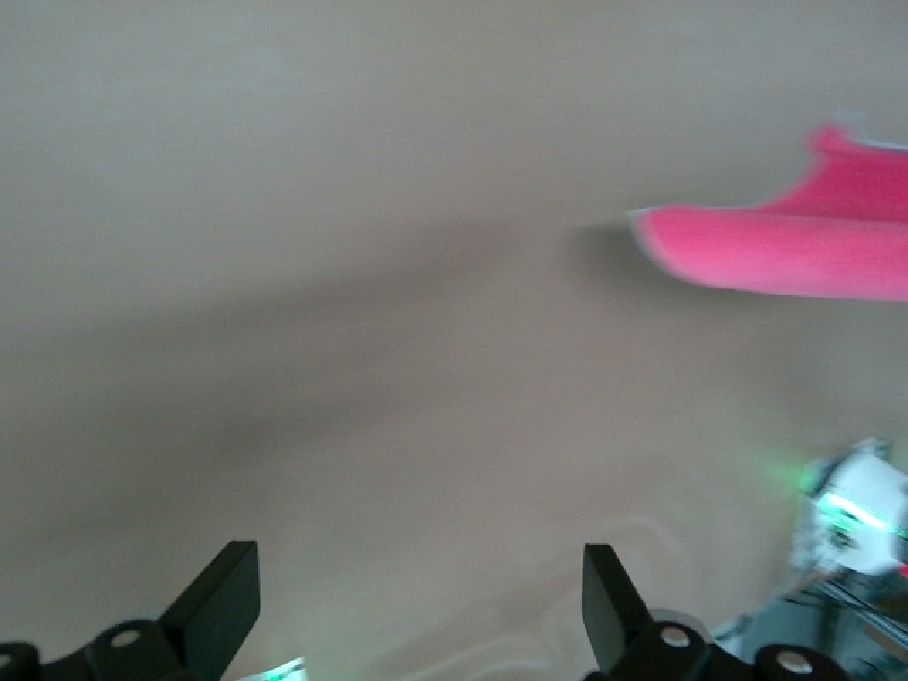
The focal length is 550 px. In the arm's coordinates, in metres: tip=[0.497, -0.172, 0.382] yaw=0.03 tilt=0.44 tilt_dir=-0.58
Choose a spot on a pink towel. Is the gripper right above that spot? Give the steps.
Pink towel: at (830, 240)
Going straight down, the gripper lands at: (293, 287)
Offset right in the image ≈ 0.216 m
Offset up in the image ≈ 0.073 m
Image right, in the arm's axes = (cos(yaw), sin(yaw)) = (cos(0.03), sin(0.03)) = (1.000, 0.030)
Image up, in the arm's axes = (-sin(yaw), cos(yaw)) = (-0.030, 1.000)
Move = offset right × image right + offset up × image up = 0.216 × (1.000, 0.030) + 0.073 × (-0.030, 1.000) = (0.214, 0.079) m
New position = tip + move = (0.497, -0.172) + (0.214, 0.079) = (0.711, -0.093) m
Length of the move = √(0.214² + 0.079²) = 0.228 m
Lined up (within 0.02 m)? 0.228 ≥ 0.02, so no
